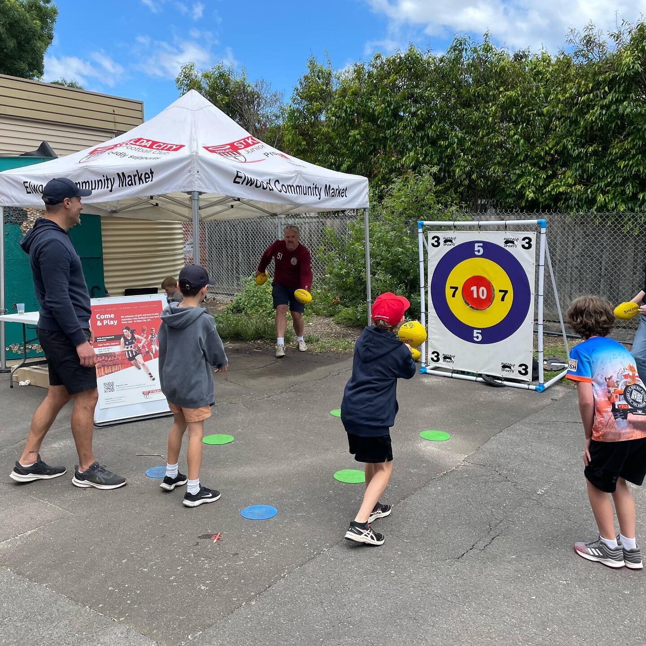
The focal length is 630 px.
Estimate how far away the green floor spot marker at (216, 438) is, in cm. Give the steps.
Edges: (202, 439), (234, 439)
Actual span parallel to the image plane ≈ 26.7 cm
Apparent span = 234 - 202 = 32 px
Depth = focal length × actual span / apparent span = 630 × 26.7 / 32 = 525.7 cm
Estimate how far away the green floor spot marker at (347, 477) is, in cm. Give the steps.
Edges: (333, 476), (364, 476)
Actual span parallel to the image plane ≈ 22.5 cm
Apparent span = 364 - 333 = 31 px
Depth = focal length × actual span / apparent span = 630 × 22.5 / 31 = 457.3 cm
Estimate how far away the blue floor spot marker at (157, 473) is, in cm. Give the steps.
Edges: (145, 471), (165, 472)
Actual span parallel to the image plane ≈ 14.7 cm
Apparent span = √((165 - 145)² + (472 - 471)²) = 20 px
Depth = focal length × actual span / apparent span = 630 × 14.7 / 20 = 463.1 cm
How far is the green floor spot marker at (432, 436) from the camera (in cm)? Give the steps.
Edges: (419, 435), (450, 435)
Actual span parallel to the image plane ≈ 26.9 cm
Apparent span = 450 - 419 = 31 px
Depth = focal length × actual span / apparent span = 630 × 26.9 / 31 = 546.7 cm
